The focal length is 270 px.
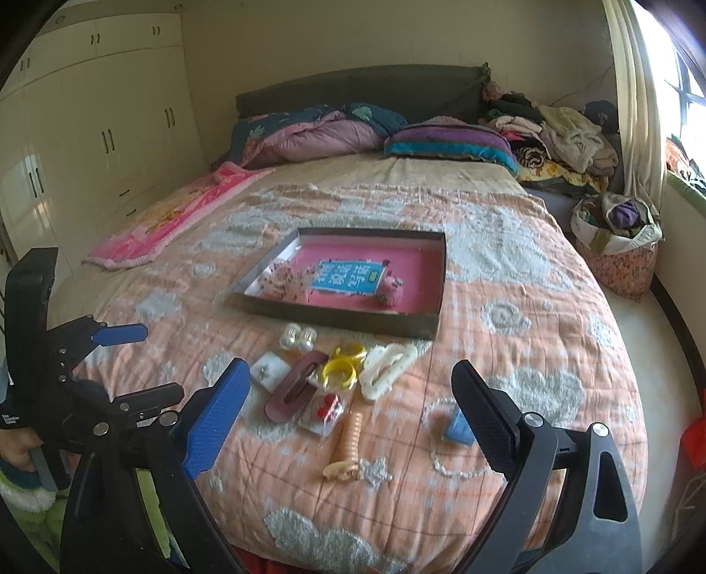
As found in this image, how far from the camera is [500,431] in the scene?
68 mm

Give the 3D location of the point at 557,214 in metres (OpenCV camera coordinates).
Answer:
(1.217, -0.442, 1.214)

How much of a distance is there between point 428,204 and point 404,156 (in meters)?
0.649

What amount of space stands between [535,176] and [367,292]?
144.4 cm

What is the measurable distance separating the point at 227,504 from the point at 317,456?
0.125 m

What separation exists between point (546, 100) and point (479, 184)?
1.595 m

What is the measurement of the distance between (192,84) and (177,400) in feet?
10.837

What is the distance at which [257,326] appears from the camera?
38.0 cm

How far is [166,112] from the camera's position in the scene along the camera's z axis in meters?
1.812

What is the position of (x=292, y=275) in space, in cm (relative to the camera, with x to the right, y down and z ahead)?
(-9.4, -2.3, 43.0)

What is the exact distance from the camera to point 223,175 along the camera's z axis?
124.7 cm

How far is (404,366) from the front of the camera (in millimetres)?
276

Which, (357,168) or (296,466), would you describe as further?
(357,168)

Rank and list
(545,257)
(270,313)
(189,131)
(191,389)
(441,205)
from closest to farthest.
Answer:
(191,389)
(270,313)
(545,257)
(441,205)
(189,131)

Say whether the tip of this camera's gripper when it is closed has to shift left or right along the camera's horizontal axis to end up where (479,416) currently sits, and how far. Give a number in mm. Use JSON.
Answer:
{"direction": "right", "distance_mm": 45}

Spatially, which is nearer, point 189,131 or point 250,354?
point 250,354

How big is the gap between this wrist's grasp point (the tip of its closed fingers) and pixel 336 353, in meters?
0.189

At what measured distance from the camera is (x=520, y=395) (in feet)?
0.802

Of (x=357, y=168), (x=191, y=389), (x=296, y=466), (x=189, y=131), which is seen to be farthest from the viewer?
(x=189, y=131)

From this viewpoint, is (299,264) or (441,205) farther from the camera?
(441,205)

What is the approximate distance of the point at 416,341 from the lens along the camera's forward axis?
0.324m

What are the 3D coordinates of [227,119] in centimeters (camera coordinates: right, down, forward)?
(-125.7, -172.9, 215.5)

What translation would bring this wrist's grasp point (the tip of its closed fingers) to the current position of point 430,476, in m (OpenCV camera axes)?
(0.073, 0.136, 0.071)

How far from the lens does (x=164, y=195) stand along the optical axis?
2117mm

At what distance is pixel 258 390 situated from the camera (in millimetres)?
297

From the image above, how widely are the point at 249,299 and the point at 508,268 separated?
1.408ft

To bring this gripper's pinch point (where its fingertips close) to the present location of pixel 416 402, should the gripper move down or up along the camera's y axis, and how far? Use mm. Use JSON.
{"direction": "down", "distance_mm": 82}
